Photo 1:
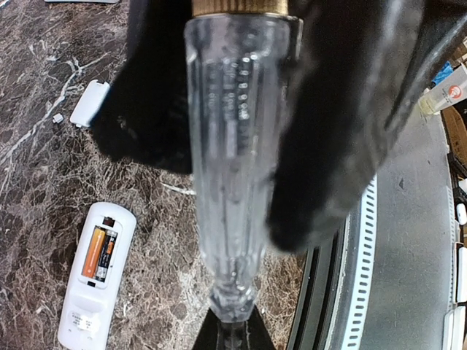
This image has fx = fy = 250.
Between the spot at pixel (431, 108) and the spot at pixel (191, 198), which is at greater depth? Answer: Looks like the spot at pixel (431, 108).
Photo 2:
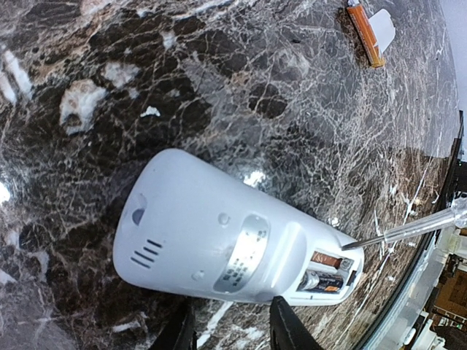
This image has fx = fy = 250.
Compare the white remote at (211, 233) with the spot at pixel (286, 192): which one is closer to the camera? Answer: The nearer one is the white remote at (211, 233).
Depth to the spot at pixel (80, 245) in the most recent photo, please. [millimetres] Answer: The depth is 69 mm.
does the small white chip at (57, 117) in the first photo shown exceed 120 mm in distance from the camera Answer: yes
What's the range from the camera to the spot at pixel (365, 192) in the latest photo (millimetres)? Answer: Its depth is about 153 mm.
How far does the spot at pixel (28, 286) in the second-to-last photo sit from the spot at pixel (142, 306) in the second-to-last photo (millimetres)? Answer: Straight line: 112 mm.
